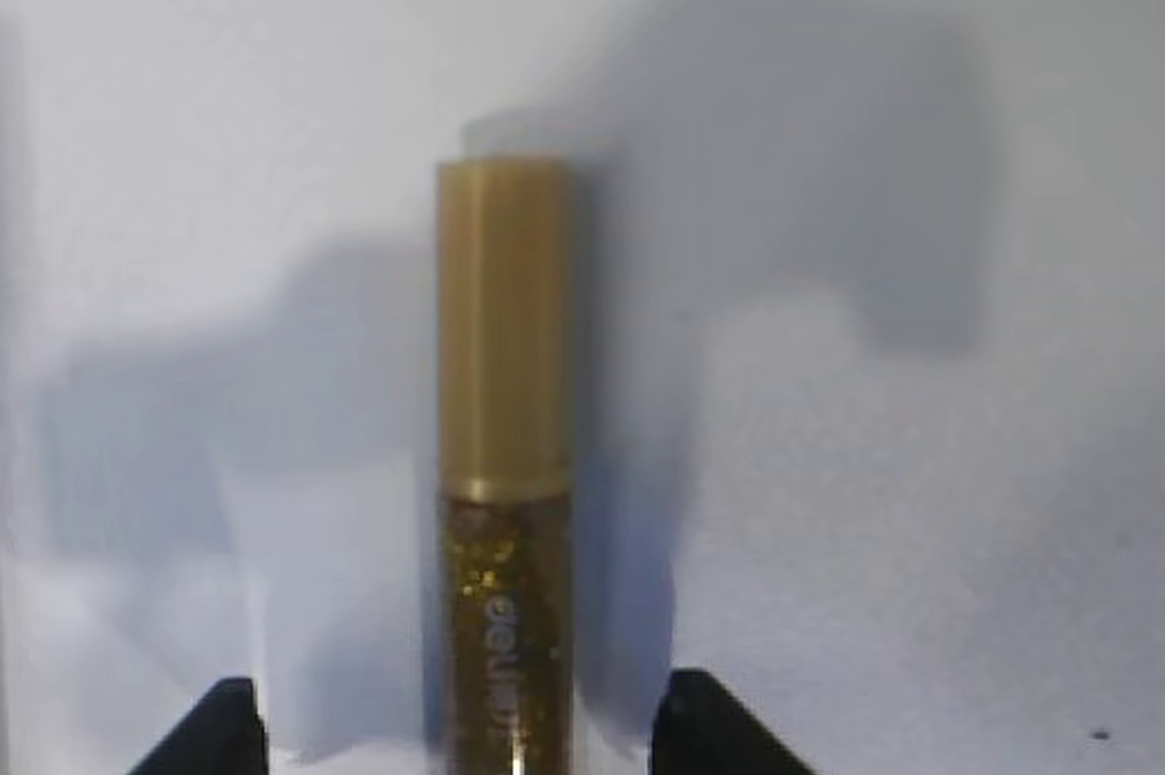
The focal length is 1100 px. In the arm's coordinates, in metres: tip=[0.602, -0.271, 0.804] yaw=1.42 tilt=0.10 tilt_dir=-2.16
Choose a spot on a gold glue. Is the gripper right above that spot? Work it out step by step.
Gold glue: pixel (505, 610)
Going straight down, the gripper lands at: (452, 705)
Gap right in the image: about 0.006 m
Gap up in the image: about 0.014 m
Image right, in the arm's axes = (cos(yaw), sin(yaw)) = (cos(1.42), sin(1.42)) = (0.150, 0.989)
Image up, in the arm's axes = (-sin(yaw), cos(yaw)) = (-0.989, 0.150)
Move = gap right * image right + gap up * image up = 0.006 * (0.150, 0.989) + 0.014 * (-0.989, 0.150) = (-0.013, 0.008) m
Goal = tip + move = (0.602, -0.271) + (-0.013, 0.008) = (0.589, -0.263) m
Length of the move = sqrt((-0.013)^2 + 0.008^2) = 0.015 m
Lined up (within 0.02 m)? 0.015 < 0.02, so yes
